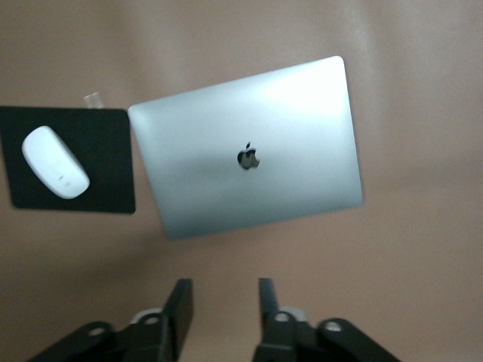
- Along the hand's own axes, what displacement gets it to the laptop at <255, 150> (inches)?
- right: 1.0 in, up: 3.5 in, forward: 10.4 in
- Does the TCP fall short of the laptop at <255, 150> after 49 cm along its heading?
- no
